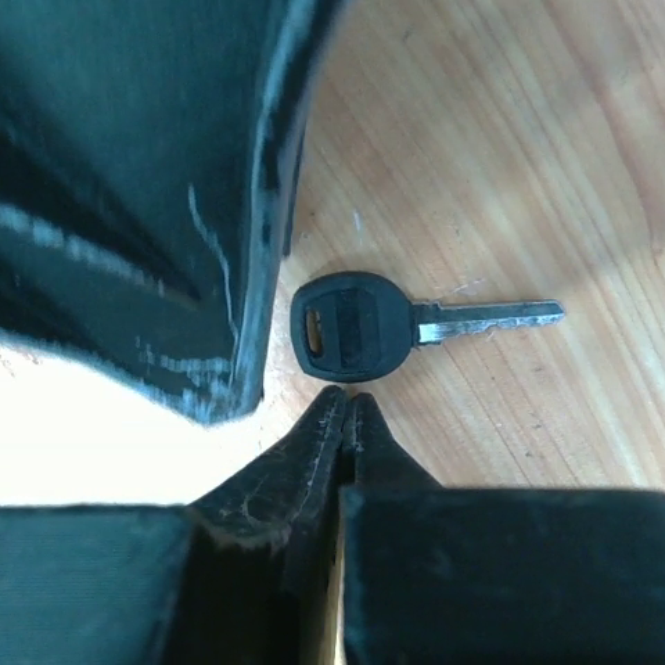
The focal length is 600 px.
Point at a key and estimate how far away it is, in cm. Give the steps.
Position in the image: (358, 324)
Endpoints: (291, 327), (516, 327)
Apparent span = 516 − 291 = 225 px
Physical span ≈ 5.3 cm
Distance = focal length × physical span / apparent span = 600 × 5.3 / 225 = 14.1 cm
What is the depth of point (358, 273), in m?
0.14
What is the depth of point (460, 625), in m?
0.03
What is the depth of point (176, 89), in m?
0.06
